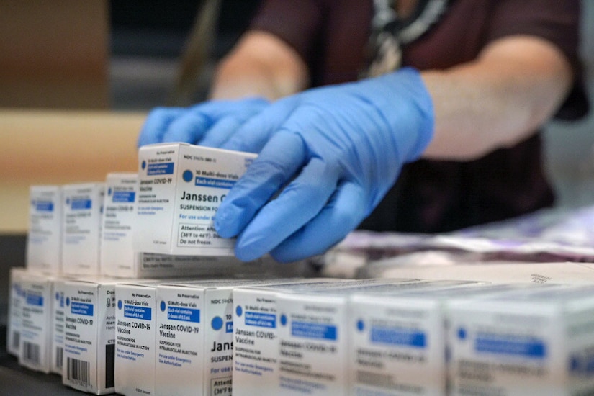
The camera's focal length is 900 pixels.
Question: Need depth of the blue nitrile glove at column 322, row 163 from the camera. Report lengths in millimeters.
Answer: 524

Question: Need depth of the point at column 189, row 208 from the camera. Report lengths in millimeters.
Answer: 474

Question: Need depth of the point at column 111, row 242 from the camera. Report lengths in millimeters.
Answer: 513

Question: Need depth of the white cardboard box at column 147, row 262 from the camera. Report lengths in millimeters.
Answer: 501

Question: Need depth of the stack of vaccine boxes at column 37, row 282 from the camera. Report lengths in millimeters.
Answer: 520

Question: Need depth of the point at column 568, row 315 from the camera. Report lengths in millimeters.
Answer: 361

